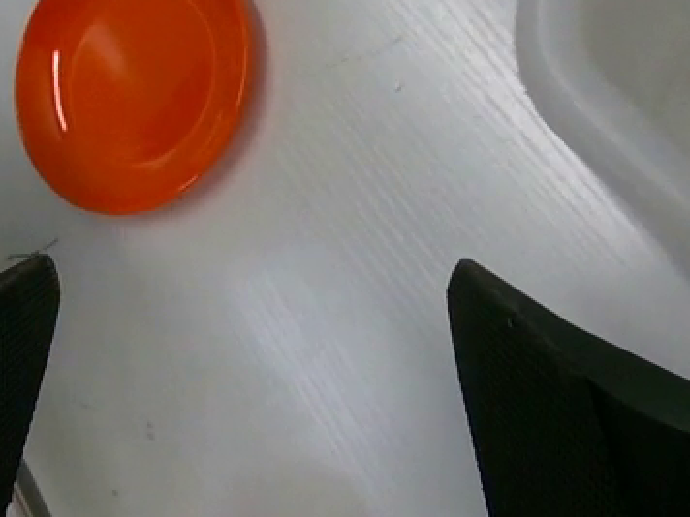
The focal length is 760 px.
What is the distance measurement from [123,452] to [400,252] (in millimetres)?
183

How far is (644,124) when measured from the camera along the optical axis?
190 mm

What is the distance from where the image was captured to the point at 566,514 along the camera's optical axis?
92 mm

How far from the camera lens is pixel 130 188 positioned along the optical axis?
0.387m

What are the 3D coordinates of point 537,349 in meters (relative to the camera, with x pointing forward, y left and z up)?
(0.100, -0.024, -0.011)

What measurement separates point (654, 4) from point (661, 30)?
23 mm

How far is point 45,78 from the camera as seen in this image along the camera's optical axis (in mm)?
407

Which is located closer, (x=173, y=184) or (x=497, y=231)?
(x=497, y=231)

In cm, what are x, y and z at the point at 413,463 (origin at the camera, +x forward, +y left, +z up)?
(34.3, -2.9, -8.8)

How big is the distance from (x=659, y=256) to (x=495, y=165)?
73 mm

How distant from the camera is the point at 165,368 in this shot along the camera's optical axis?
391mm

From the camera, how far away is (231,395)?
0.376 m

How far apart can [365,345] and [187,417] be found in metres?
0.103

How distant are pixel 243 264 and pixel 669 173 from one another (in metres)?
0.227

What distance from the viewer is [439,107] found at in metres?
0.336

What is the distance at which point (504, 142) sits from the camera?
32.6 centimetres

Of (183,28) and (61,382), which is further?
(61,382)

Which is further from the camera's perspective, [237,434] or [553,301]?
[237,434]

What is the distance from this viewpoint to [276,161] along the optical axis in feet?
1.201

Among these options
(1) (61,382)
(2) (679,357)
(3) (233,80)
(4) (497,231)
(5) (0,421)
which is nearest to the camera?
(5) (0,421)

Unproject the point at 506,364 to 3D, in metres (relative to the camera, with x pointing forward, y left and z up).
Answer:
(0.113, -0.023, -0.015)

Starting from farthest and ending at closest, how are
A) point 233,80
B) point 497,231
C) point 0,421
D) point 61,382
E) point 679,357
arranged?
point 61,382
point 233,80
point 497,231
point 679,357
point 0,421

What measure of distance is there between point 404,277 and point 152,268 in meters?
0.136
